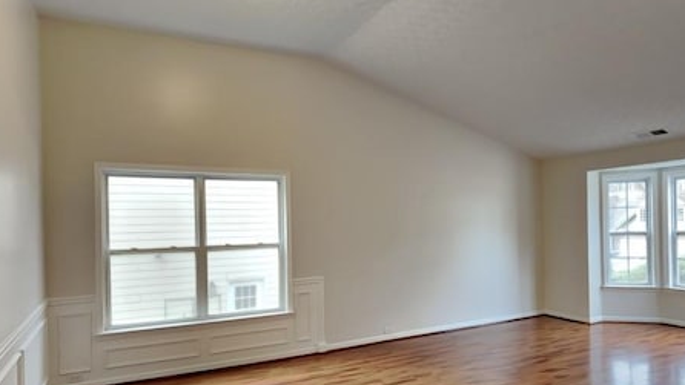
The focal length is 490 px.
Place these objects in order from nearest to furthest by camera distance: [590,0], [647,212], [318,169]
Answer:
[590,0] → [318,169] → [647,212]

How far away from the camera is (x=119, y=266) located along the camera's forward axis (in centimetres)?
444

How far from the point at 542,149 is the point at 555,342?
259 centimetres

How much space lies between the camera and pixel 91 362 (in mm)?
4255

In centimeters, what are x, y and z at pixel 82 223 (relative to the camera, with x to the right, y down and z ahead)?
(-220, 27, 430)

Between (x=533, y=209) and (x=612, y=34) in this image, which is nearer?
(x=612, y=34)

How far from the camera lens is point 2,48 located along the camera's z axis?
2830 millimetres

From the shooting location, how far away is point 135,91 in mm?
4546

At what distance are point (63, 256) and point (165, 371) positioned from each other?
1.33 metres

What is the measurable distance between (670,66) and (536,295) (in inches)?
150

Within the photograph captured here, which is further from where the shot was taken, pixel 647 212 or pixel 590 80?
pixel 647 212

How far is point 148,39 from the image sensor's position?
4.63 meters

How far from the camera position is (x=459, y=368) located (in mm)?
4433

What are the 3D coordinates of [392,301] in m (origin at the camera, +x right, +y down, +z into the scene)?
(0.59, 1.28, 5.63)

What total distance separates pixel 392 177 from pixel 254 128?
1.70 m

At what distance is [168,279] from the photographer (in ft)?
15.1

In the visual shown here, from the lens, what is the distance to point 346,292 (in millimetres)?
5349

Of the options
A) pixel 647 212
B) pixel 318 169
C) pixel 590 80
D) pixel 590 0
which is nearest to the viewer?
pixel 590 0

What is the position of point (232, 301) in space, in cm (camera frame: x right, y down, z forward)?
(-107, 108, 485)

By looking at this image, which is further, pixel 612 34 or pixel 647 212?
pixel 647 212

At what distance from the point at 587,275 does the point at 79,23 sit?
20.5 ft

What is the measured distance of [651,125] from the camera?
500cm

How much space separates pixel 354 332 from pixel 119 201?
2.71 metres
